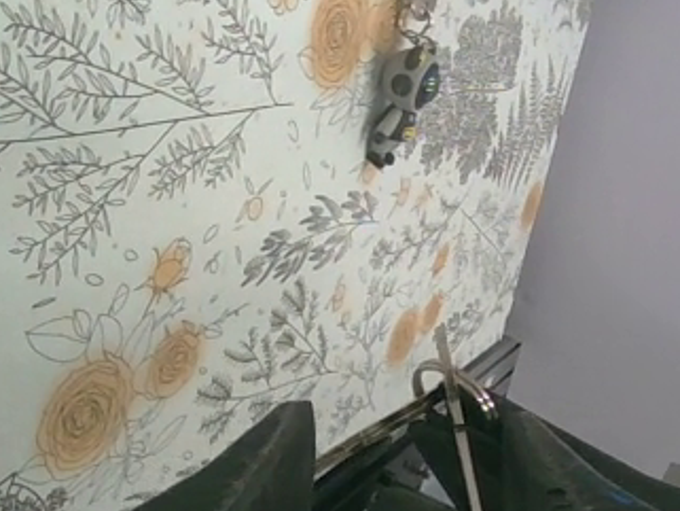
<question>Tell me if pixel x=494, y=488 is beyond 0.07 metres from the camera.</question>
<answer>yes</answer>
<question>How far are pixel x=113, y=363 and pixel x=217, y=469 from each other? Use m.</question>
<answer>0.176 metres</answer>
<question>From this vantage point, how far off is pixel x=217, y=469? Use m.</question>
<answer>0.110 metres</answer>
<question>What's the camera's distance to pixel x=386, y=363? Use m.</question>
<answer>0.494 metres</answer>
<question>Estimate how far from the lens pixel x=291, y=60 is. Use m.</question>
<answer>0.312 metres</answer>
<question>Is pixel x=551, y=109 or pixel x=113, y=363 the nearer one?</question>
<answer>pixel x=113, y=363</answer>
